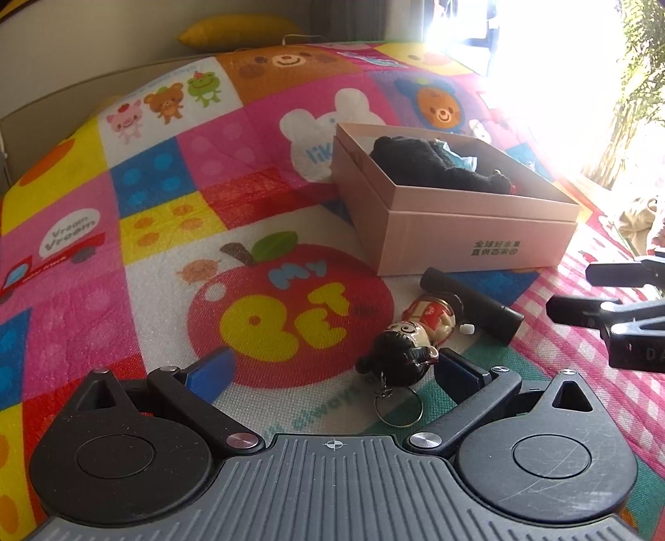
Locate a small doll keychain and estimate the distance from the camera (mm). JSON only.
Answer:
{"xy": [410, 343], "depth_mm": 130}

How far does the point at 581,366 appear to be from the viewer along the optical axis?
0.16m

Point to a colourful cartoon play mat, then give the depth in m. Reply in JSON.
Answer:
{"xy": [166, 232], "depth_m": 0.252}

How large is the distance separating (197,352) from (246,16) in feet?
3.42

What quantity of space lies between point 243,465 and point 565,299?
17.9 centimetres

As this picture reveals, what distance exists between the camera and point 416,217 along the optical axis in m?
0.19

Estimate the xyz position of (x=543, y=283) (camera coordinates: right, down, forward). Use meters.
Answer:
(0.185, 0.008, 0.229)

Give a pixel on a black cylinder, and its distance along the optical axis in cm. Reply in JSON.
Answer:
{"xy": [471, 304], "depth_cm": 18.3}

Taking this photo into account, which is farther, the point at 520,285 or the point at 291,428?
the point at 520,285

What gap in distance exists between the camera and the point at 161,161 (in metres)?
0.32

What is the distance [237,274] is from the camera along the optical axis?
21.2 cm

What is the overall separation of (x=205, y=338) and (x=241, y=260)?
77 millimetres

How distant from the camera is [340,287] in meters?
0.21

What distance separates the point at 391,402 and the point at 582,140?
205.0 centimetres

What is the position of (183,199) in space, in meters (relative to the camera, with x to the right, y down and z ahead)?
(-0.163, -0.082, 0.305)

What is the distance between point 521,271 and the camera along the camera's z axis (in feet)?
0.79

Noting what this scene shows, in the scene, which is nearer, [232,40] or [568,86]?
[232,40]

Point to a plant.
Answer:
(636, 91)

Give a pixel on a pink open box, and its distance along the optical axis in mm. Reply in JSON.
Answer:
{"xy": [457, 224], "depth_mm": 200}

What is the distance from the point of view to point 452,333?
18.2cm

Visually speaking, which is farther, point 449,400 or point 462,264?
point 462,264

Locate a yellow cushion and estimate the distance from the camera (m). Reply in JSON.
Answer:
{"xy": [236, 31], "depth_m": 0.699}

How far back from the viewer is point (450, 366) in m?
0.12
